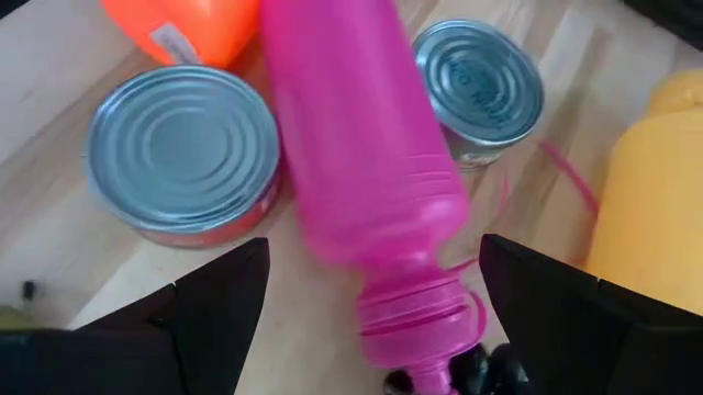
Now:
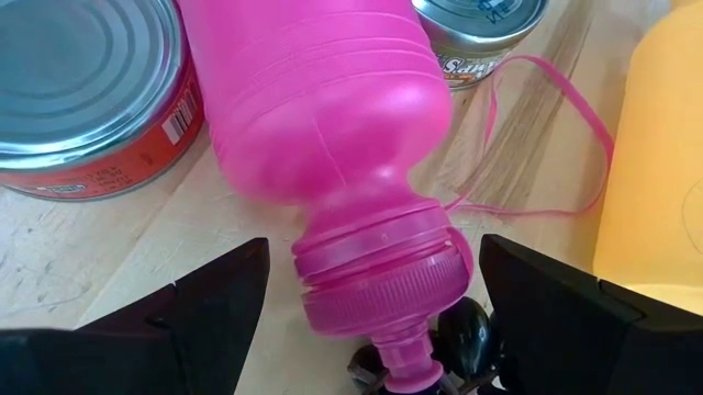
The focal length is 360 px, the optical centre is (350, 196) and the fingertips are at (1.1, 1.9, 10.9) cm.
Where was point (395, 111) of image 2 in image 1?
[429, 218]
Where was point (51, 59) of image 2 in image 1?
[192, 155]
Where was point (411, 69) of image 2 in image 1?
[441, 193]
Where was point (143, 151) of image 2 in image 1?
[246, 220]
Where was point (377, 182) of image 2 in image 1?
[414, 262]
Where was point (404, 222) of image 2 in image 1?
[432, 292]
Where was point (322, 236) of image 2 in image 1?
[374, 299]
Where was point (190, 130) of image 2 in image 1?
[273, 200]
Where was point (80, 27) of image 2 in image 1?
[211, 134]
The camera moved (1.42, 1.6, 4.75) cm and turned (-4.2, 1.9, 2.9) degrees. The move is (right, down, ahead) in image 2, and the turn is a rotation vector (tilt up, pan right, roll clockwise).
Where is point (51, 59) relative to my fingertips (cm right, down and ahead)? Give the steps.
Match in image 1: (192, 155)
Lens distortion: small
Corrected for the turn = (192, 155) rotated by (4.2, -1.9, -2.9) degrees = (173, 136)
Shift in x = 173 - 51 = 122 px
Pixels from centre = 173 - 350 = -177 px
Depth = (focal length * move right - pixels from centre * move ahead) / shift = (360 * 1.42 - (-177) * 4.75) / 122 = (511.2 - (-840.75)) / 122 = 1351.95 / 122 = 11.1 cm
Right of the camera ~ -9.4 cm
Down from the camera ~ -4.3 cm
From the fingertips = (right, down, depth) - fingertips = (-9.4, -4.3, 11.1) - (1.1, 1.9, 10.9) = (-10.5, -6.2, 0.2) cm
Between the fingers? no
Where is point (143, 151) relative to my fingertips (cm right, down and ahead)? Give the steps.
Match in image 1: (246, 220)
Lens distortion: small
Corrected for the turn = (246, 220) rotated by (4.2, -1.9, -2.9) degrees = (234, 199)
Shift in x = 234 - 143 = 91 px
Pixels from centre = 234 - 350 = -116 px
Depth = (focal length * move right - pixels from centre * move ahead) / shift = (360 * 1.42 - (-116) * 4.75) / 91 = (511.2 - (-551)) / 91 = 1062.2 / 91 = 11.7 cm
Right of the camera = (x - centre x) * depth / focal length = (143 - 350) * 11.7 / 360 = -6.7 cm
Down from the camera = (y - centre y) * depth / focal length = (151 - 196) * 11.7 / 360 = -1.5 cm
From the fingertips = (right, down, depth) - fingertips = (-6.7, -1.5, 11.7) - (1.1, 1.9, 10.9) = (-7.8, -3.4, 0.8) cm
Between the fingers? no
